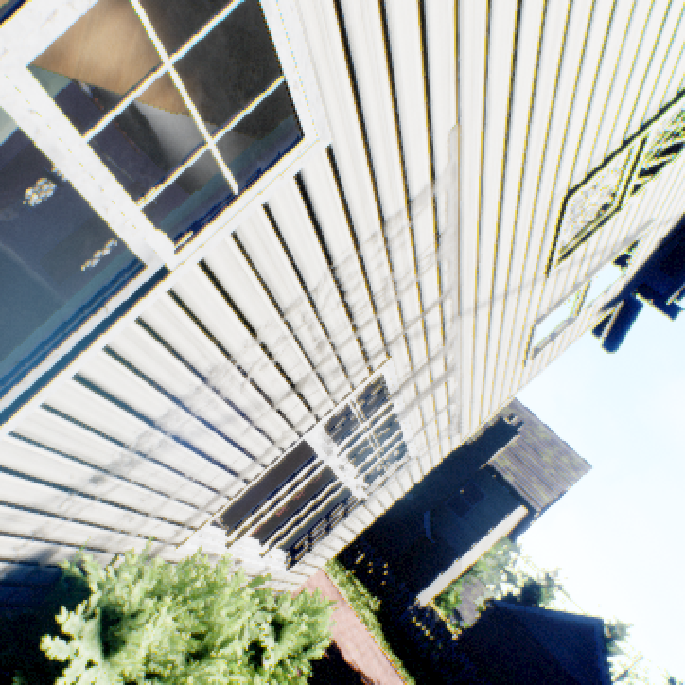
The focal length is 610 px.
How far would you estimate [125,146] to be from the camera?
11.2m

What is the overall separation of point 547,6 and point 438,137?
2.17 ft

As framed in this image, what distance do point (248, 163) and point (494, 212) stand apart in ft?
6.47

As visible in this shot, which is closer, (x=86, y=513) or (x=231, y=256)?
(x=231, y=256)

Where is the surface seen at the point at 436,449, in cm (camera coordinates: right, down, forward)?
(113, 134, 738)

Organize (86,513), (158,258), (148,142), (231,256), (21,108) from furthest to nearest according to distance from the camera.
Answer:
(148,142), (86,513), (231,256), (158,258), (21,108)

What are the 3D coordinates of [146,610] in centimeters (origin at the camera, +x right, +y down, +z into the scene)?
(-109, 149, 311)

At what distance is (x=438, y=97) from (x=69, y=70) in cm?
155

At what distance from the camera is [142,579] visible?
311cm

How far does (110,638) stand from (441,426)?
14.8 ft

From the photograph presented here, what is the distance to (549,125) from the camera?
12.2ft

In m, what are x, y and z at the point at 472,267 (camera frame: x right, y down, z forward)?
(0.86, -0.46, 4.31)

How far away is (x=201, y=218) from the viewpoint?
2.34m

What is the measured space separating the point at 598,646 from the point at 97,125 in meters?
24.9

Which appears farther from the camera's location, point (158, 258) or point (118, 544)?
point (118, 544)

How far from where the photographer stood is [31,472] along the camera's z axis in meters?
2.48

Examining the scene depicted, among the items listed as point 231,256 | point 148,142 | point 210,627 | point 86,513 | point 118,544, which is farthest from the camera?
point 148,142

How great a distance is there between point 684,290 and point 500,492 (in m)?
17.8

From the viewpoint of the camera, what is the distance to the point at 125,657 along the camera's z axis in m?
3.16

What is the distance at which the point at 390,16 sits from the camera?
2.32 metres

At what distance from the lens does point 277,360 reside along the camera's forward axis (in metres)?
3.32

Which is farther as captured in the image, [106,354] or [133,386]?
[133,386]

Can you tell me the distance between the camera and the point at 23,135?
11.8 meters
